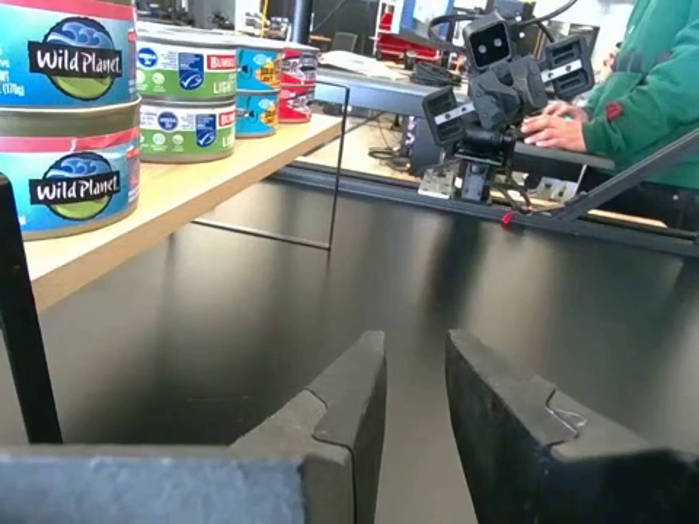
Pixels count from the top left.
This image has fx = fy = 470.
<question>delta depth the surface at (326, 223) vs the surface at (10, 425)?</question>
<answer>~36.6 cm</answer>
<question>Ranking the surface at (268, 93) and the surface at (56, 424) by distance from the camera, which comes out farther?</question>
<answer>the surface at (268, 93)</answer>
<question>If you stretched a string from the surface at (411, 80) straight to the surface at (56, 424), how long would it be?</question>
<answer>~114.7 cm</answer>
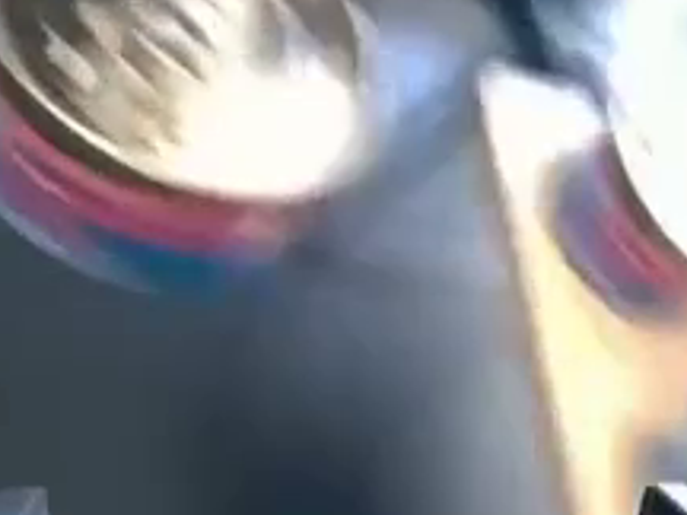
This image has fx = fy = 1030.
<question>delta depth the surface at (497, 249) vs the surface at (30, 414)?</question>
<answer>~12.3 cm</answer>
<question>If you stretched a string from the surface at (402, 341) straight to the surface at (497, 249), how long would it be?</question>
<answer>~6.3 cm</answer>
